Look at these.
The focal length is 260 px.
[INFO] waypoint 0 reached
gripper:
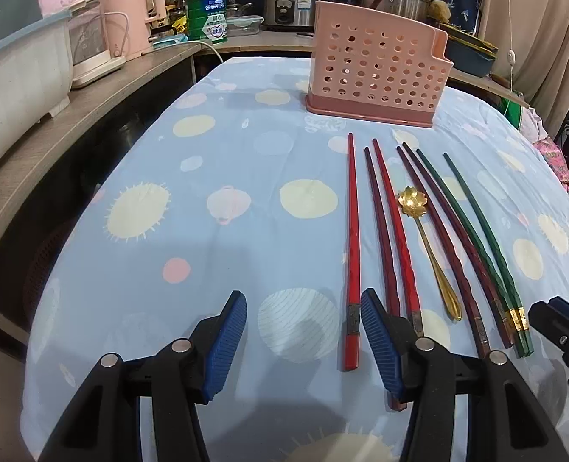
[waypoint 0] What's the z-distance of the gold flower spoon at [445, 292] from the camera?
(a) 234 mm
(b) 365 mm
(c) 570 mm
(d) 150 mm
d
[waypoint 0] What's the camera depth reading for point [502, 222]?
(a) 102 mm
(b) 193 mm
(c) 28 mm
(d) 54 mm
b
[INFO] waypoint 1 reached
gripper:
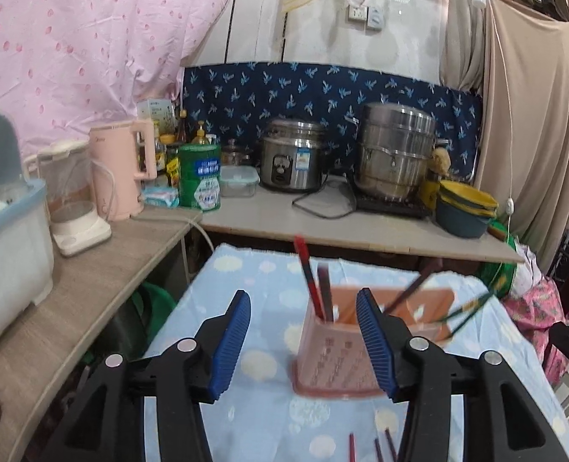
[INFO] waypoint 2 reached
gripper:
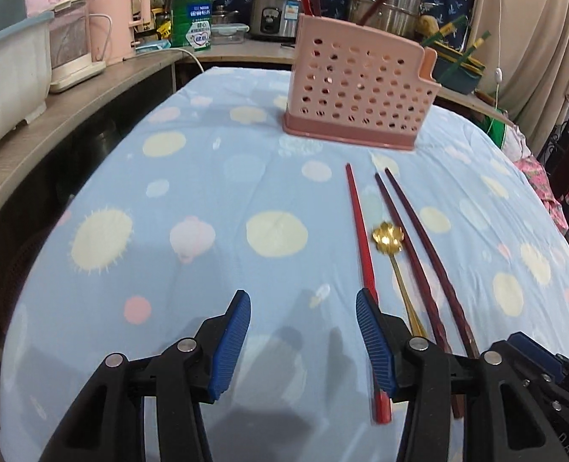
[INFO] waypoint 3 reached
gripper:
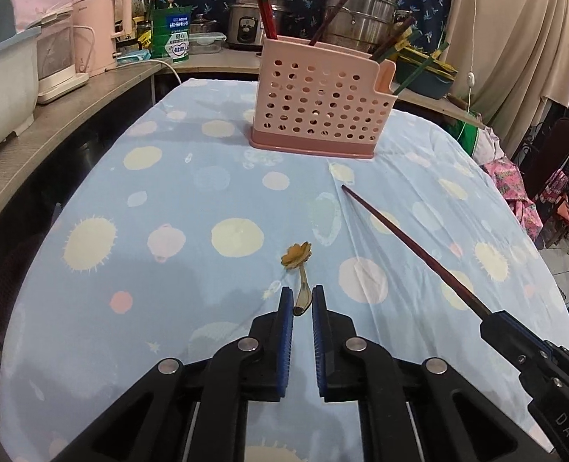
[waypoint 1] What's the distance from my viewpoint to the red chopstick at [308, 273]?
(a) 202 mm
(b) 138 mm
a
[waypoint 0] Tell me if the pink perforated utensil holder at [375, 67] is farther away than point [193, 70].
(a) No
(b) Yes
a
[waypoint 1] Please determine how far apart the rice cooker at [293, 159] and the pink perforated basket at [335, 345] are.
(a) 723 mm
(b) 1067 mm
a
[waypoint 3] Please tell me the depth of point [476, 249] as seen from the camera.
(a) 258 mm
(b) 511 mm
a
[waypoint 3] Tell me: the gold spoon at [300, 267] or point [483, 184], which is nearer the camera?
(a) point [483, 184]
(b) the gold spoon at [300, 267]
b
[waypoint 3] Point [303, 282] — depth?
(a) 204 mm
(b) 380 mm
a
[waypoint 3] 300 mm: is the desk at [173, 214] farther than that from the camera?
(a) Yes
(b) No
b
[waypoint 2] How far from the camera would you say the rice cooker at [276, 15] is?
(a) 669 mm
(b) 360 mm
a
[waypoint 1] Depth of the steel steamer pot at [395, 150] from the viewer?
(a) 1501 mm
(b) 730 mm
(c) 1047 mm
b
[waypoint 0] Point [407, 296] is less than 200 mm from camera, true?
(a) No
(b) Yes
b
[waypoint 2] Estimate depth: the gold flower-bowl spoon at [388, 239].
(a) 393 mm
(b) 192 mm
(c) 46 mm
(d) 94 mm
b
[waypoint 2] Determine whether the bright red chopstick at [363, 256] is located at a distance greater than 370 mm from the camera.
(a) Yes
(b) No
b
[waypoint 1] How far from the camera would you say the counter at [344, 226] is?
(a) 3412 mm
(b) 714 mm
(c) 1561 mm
b
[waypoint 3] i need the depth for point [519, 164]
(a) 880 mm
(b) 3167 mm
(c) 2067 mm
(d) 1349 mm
a
